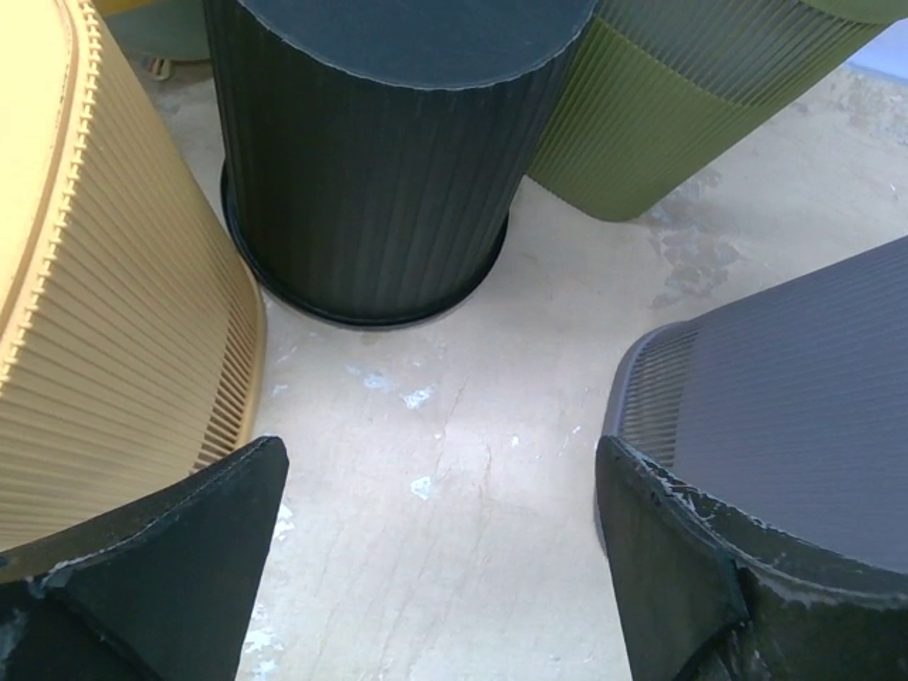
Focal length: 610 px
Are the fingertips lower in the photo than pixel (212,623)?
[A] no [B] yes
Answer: A
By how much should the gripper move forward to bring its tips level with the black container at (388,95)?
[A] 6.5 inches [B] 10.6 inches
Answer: A
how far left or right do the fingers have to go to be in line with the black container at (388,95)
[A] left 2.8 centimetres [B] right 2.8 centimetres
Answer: A
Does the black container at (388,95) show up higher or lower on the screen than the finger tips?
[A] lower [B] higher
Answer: B
